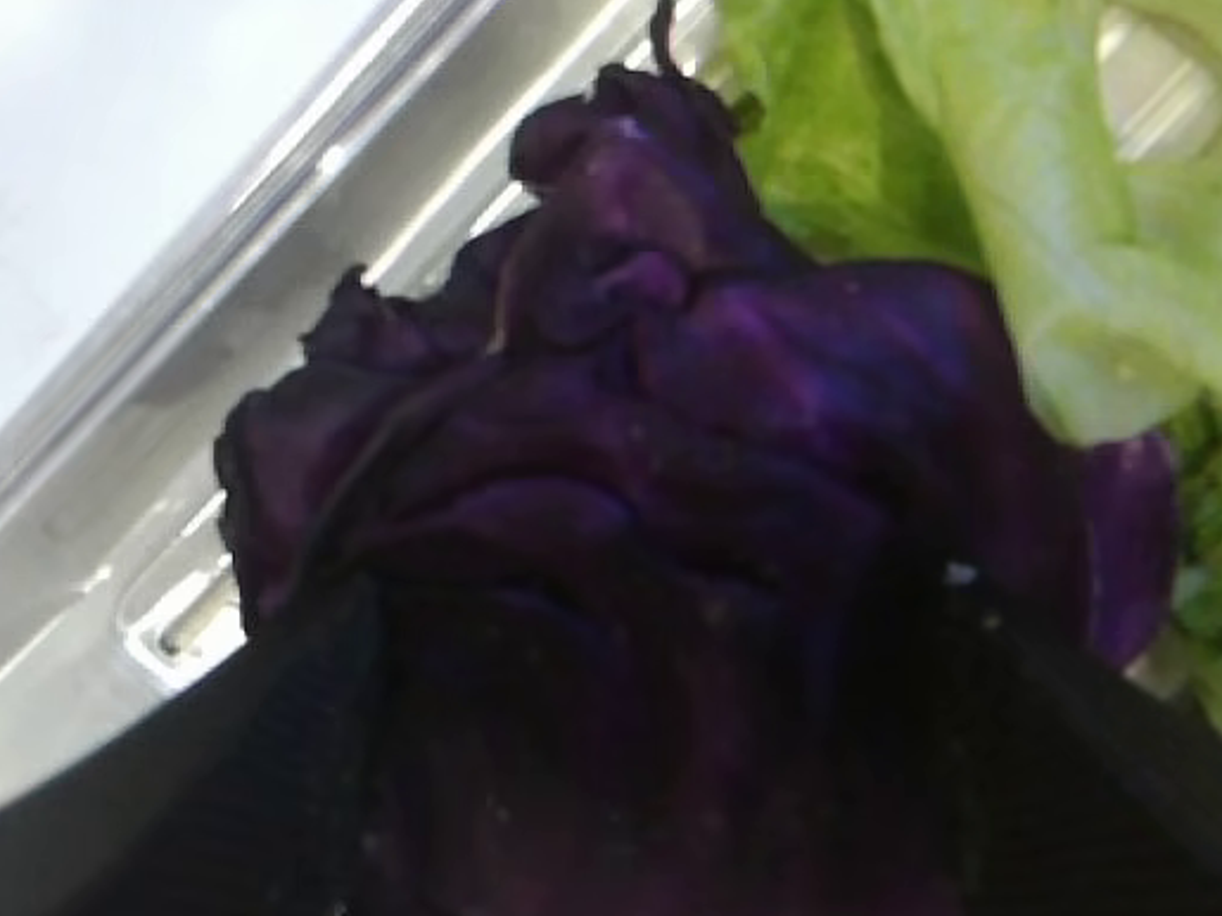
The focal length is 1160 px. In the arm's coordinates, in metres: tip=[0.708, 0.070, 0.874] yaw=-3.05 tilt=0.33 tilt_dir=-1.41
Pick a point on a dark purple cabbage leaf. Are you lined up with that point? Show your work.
Dark purple cabbage leaf: pixel (663, 466)
Where the gripper would land: (650, 655)
Error right in the image: about 0.002 m
Error up in the image: about 0.021 m
Image right, in the arm's axes = (cos(yaw), sin(yaw)) = (cos(-3.05), sin(-3.05)) = (-0.996, -0.091)
Image up, in the arm's axes = (-sin(yaw), cos(yaw)) = (0.091, -0.996)
Move = error right * image right + error up * image up = 0.002 * (-0.996, -0.091) + 0.021 * (0.091, -0.996) = (0.000, -0.021) m
Goal = tip + move = (0.708, 0.070) + (0.000, -0.021) = (0.708, 0.049) m
Distance to move = sqrt(0.000^2 + (-0.021)^2) = 0.021 m
Lined up (within 0.02 m)? 0.021 >= 0.02, so no
